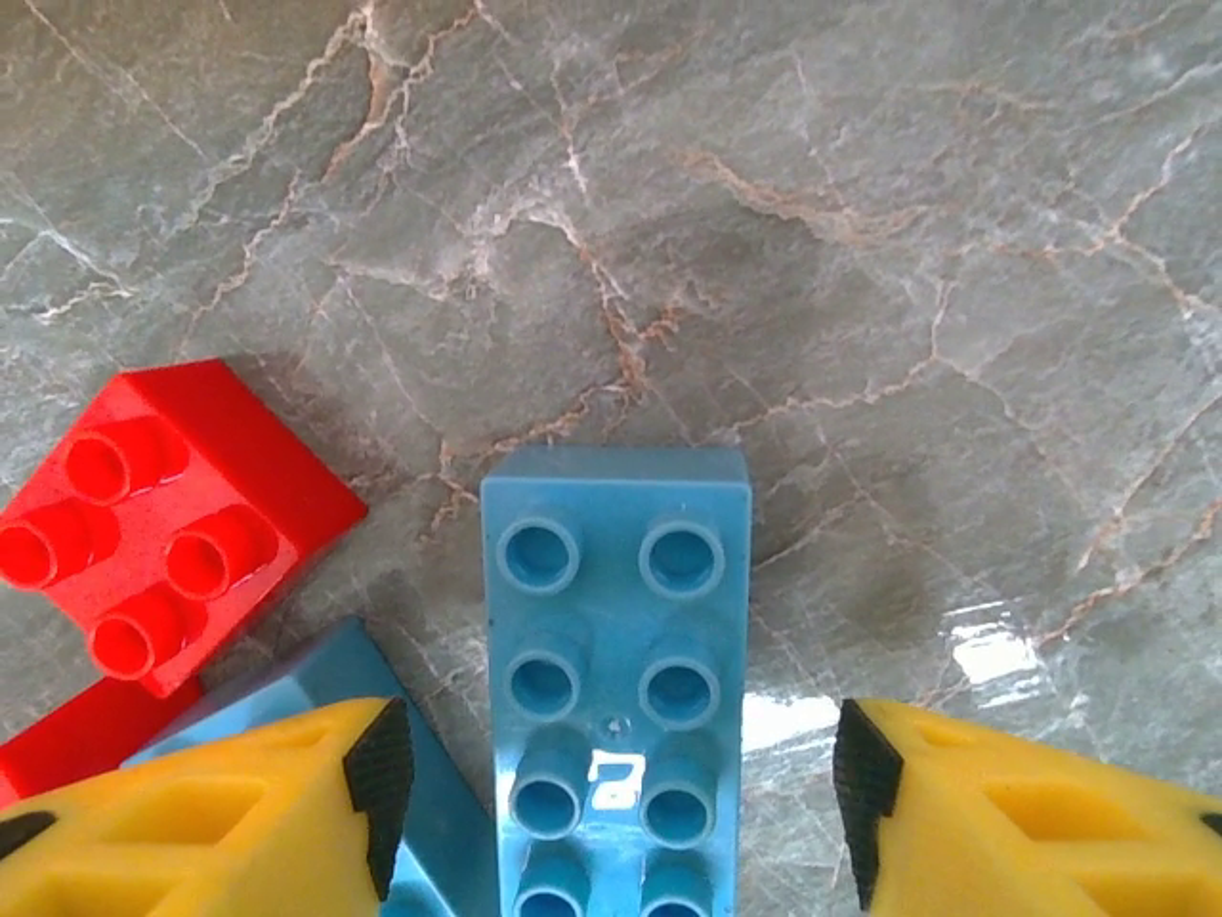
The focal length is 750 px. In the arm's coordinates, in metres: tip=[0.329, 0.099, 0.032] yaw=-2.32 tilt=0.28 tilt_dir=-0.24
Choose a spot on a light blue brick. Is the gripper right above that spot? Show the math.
Light blue brick: pixel (615, 612)
Where the gripper would land: (622, 731)
Offset right in the picture: about -0.001 m
Offset up in the picture: about 0.016 m
Picture right, in the arm's axes = (cos(yaw), sin(yaw)) = (cos(-2.32), sin(-2.32)) = (-0.681, -0.732)
Picture up, in the arm's axes = (-sin(yaw), cos(yaw)) = (0.732, -0.681)
Move = offset right * picture right + offset up * picture up = -0.001 * (-0.681, -0.732) + 0.016 * (0.732, -0.681) = (0.012, -0.010) m
Target = tip + move = (0.329, 0.099) + (0.012, -0.010) = (0.341, 0.089) m
Distance to move = sqrt(0.012^2 + (-0.010)^2) = 0.016 m
Lined up (within 0.02 m)? 0.016 < 0.02, so yes
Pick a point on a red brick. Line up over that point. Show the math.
Red brick: pixel (163, 526)
Where the gripper would land: (622, 731)
Offset right in the picture: about -0.059 m
Offset up in the picture: about 0.025 m
Picture right, in the arm's axes = (cos(yaw), sin(yaw)) = (cos(-2.32), sin(-2.32)) = (-0.681, -0.732)
Picture up, in the arm's axes = (-sin(yaw), cos(yaw)) = (0.732, -0.681)
Move = offset right * picture right + offset up * picture up = -0.059 * (-0.681, -0.732) + 0.025 * (0.732, -0.681) = (0.058, 0.026) m
Target = tip + move = (0.329, 0.099) + (0.058, 0.026) = (0.387, 0.125) m
Distance to move = sqrt(0.058^2 + 0.026^2) = 0.064 m
Lined up before moving (within 0.02 m)? 0.064 >= 0.02, so no
